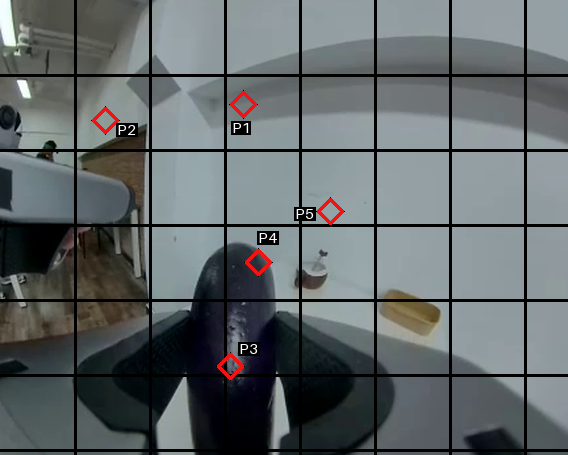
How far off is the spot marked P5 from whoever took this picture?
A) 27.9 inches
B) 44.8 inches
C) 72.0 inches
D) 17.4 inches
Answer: A) 27.9 inches
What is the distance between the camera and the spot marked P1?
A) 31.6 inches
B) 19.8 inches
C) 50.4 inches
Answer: A) 31.6 inches
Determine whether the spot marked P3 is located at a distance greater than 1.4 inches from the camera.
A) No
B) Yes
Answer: B) Yes
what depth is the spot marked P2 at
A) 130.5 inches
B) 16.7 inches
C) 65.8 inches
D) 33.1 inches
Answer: C) 65.8 inches
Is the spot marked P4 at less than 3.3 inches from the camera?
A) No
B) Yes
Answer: A) No
